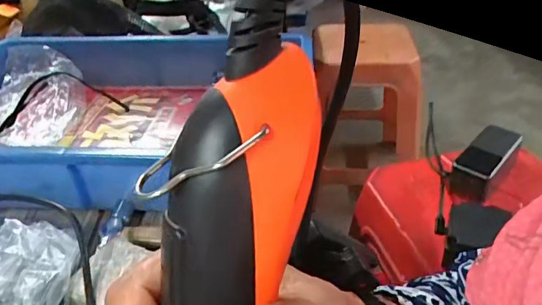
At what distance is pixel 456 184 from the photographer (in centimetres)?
61.6

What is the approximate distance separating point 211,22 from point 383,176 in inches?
17.24

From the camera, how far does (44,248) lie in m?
0.352

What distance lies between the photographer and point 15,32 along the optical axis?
790mm

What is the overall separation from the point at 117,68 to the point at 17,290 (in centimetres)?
41.6

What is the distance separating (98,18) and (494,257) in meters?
0.647

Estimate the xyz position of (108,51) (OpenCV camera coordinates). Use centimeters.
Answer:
(-23.5, -14.6, 65.2)

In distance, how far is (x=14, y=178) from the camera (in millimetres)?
418

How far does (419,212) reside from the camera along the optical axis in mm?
633

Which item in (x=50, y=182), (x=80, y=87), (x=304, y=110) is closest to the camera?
(x=304, y=110)

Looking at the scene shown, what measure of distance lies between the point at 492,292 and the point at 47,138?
0.487 m

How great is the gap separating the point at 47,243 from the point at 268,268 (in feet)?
0.945

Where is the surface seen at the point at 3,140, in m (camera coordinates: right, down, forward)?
(-0.304, -0.014, 0.511)

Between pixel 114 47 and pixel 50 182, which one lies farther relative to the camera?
pixel 114 47

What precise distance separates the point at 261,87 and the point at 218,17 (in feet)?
2.566

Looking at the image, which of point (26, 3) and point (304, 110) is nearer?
point (304, 110)

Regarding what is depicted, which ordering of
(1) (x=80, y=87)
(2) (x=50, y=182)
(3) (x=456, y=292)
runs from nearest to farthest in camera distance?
1. (3) (x=456, y=292)
2. (2) (x=50, y=182)
3. (1) (x=80, y=87)

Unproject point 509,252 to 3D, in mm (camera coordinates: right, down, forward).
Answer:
(146, 61, 276)

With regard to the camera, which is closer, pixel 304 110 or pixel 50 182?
pixel 304 110

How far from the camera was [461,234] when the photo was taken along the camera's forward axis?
0.517m

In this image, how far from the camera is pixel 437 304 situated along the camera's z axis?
0.288 meters

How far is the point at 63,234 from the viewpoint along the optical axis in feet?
1.198

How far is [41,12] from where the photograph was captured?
0.749 meters
